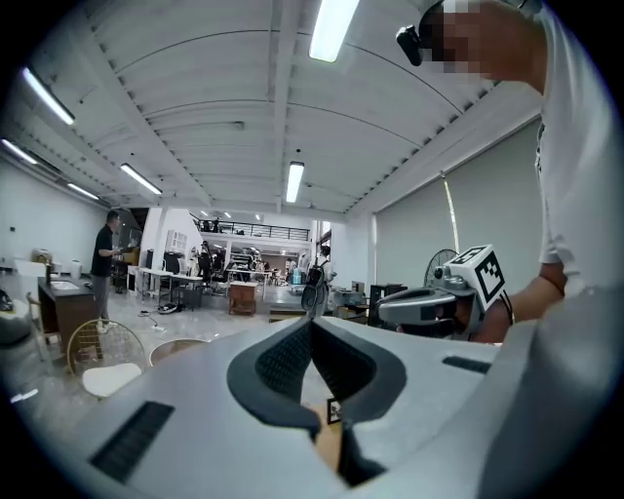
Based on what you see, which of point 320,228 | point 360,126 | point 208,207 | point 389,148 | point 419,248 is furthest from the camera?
point 320,228

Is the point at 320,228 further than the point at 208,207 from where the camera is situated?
Yes

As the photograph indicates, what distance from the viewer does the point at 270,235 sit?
18.658ft

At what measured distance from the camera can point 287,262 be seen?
19.719 feet

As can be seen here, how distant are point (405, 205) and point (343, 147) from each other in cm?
149.9

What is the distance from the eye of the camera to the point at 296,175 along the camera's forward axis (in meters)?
2.044

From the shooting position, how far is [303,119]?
4.709ft

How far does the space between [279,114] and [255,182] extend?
6.071ft

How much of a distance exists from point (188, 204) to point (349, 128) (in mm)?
4288

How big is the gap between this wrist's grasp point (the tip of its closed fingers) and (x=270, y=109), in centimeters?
201.7

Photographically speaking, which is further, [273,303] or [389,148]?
[273,303]

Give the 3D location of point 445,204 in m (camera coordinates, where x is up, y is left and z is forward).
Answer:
(0.557, -1.862, 1.584)

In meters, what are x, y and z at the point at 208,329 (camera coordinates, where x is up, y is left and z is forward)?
(-1.529, 1.818, 2.110)

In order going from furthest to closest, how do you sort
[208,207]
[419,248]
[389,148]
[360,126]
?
[208,207], [419,248], [389,148], [360,126]

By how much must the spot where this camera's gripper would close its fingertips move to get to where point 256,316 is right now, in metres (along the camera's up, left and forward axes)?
(-1.704, 1.307, 3.174)

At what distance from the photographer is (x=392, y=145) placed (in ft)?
5.505

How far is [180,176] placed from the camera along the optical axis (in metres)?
2.268

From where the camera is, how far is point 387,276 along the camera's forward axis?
106.18 inches

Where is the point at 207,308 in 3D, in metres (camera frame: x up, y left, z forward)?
(-1.646, 2.637, 3.165)

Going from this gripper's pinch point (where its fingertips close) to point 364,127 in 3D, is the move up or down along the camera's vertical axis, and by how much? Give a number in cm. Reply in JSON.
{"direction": "up", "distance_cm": 148.8}

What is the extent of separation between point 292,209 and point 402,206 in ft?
8.709

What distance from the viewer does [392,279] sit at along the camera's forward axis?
255.5 centimetres

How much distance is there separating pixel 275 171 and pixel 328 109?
1.253 meters

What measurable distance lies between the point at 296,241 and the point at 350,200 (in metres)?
2.881

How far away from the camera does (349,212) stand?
4023mm

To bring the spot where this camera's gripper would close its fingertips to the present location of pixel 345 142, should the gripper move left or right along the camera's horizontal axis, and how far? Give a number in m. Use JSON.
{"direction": "right", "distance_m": 0.478}
